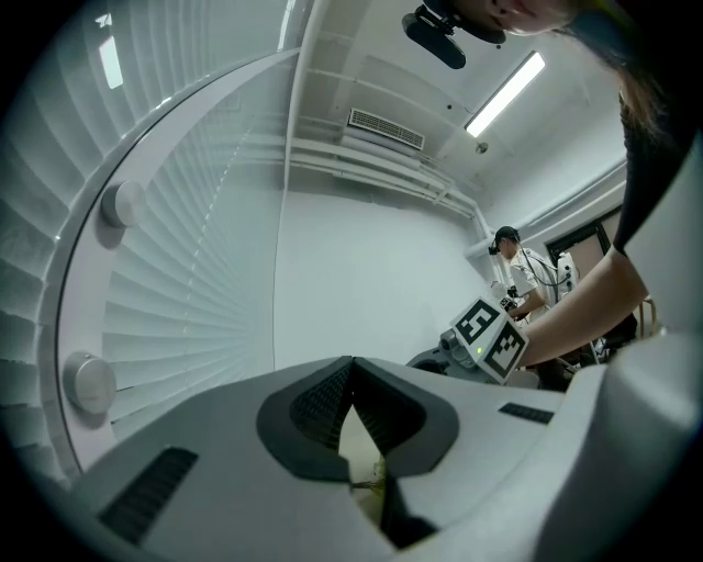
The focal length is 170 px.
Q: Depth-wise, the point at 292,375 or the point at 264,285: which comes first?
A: the point at 292,375
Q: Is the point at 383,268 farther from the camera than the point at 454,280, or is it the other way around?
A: the point at 454,280
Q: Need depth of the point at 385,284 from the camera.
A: 1.76 metres
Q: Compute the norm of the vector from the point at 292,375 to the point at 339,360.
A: 0.03 metres
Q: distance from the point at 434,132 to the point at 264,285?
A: 2.79 metres
